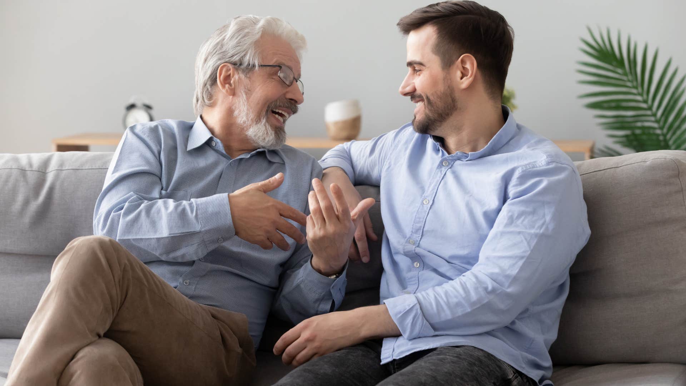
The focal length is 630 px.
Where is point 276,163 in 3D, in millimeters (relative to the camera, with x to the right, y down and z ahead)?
(-188, -84, 1805)

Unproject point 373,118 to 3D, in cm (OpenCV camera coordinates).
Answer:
(18, -45, 379)

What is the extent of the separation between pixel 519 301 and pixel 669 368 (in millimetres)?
417

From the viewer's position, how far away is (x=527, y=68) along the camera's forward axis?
11.6 ft

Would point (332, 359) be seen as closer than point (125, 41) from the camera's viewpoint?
Yes

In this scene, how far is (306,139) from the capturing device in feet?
12.1

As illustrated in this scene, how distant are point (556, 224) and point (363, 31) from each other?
2.63m

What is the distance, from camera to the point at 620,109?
305cm

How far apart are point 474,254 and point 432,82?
451 mm

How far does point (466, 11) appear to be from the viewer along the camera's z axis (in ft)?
5.29

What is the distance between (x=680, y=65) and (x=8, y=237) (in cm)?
323

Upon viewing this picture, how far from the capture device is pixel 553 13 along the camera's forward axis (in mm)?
3463

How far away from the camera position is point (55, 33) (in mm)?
4035

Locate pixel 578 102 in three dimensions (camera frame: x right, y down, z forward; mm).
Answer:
(1302, -500, 3508)

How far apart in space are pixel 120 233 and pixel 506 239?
0.90m

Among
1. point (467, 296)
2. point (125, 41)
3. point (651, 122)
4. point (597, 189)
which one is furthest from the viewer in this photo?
point (125, 41)

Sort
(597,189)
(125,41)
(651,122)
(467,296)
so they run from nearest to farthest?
1. (467,296)
2. (597,189)
3. (651,122)
4. (125,41)

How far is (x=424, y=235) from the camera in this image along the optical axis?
154cm

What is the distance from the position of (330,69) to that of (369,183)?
210cm

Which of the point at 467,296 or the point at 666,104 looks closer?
the point at 467,296

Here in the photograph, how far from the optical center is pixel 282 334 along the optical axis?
1.77 meters

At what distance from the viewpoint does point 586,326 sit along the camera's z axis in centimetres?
154

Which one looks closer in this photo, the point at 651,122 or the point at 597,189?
the point at 597,189
